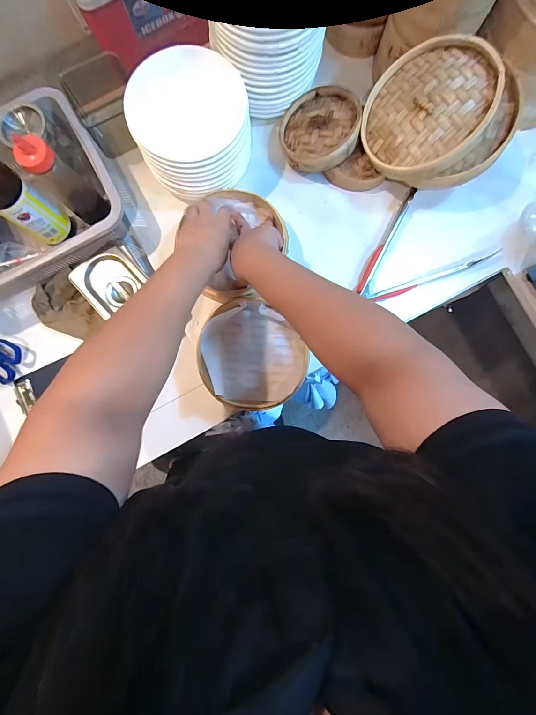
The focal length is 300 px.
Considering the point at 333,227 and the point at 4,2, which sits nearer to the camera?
the point at 333,227

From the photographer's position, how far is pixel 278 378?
53.6 cm

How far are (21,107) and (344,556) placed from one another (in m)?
0.767

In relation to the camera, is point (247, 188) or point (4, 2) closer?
point (247, 188)

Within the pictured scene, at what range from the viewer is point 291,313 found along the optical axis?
399 mm

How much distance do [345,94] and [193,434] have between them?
69.7cm

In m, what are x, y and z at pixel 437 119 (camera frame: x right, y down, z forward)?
(0.269, -0.377, 0.482)

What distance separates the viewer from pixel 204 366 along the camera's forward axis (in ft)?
1.712

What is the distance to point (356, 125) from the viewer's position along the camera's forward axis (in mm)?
532

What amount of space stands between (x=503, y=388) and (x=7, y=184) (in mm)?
1740

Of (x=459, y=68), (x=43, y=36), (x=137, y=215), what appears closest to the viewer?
(x=459, y=68)

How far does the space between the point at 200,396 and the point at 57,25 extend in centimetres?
151.2

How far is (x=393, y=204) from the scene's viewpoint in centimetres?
59.9

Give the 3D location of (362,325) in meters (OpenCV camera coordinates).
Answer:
(0.104, -0.035, 0.332)

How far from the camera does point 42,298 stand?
60.0 centimetres

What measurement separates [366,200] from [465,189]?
21.1 cm

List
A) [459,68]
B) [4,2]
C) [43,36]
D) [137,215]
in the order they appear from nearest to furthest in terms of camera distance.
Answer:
[459,68] < [137,215] < [4,2] < [43,36]

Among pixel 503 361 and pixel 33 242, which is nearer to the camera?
pixel 33 242

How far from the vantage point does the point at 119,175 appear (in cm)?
60.7

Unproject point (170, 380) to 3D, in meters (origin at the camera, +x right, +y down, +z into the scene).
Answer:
(-0.192, 0.045, 0.596)

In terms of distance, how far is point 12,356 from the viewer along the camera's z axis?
0.588m

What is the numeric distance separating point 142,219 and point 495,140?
0.634 meters

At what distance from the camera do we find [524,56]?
497 millimetres
